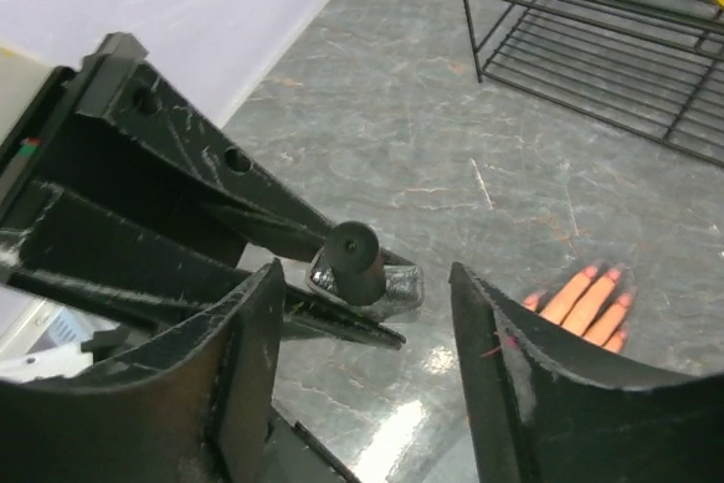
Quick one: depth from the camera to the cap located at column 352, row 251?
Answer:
132 millimetres
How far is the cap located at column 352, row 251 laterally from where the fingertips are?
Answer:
Left 4 millimetres
